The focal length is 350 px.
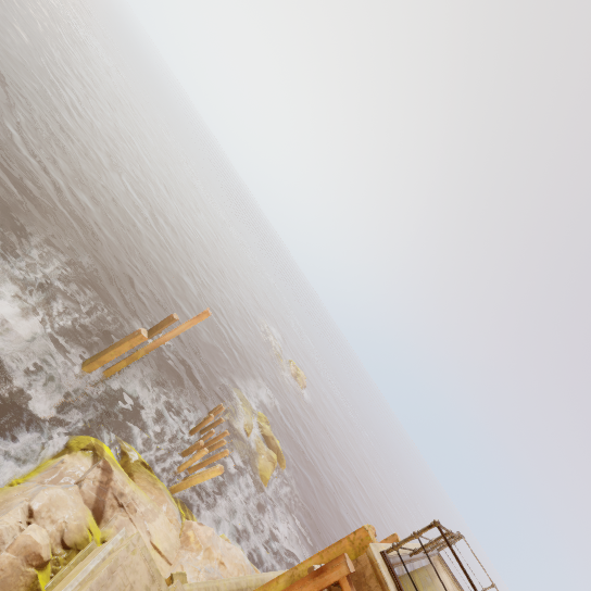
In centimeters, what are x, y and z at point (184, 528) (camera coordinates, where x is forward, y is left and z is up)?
(1216, 391, -809)

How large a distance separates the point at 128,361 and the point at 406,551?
1200cm

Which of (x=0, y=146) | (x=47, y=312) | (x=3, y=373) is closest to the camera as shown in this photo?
(x=3, y=373)

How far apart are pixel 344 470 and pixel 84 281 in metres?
42.5

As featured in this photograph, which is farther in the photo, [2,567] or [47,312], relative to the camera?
[47,312]

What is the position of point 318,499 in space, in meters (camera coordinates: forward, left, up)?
(32.19, -2.04, -18.61)

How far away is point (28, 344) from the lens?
42.0 feet

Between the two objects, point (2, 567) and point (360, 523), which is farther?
point (360, 523)

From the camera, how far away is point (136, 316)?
843 inches

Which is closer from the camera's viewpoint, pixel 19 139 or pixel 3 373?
pixel 3 373

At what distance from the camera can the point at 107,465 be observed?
10499mm

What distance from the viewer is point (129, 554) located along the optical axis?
7530 mm

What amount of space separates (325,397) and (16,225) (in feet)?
202

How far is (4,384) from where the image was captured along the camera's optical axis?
11334 mm

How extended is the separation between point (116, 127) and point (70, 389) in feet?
139

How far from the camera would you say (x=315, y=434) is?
45.2 m

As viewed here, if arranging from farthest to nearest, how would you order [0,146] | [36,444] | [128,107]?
[128,107] → [0,146] → [36,444]

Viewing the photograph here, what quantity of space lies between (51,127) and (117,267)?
1344cm

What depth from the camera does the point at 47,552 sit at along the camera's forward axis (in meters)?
7.35

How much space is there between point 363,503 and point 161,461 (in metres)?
39.6

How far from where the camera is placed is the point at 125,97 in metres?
63.0

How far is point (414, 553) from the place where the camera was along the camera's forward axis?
679cm

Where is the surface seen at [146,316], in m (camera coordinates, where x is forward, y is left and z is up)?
(22.55, 9.82, -1.36)
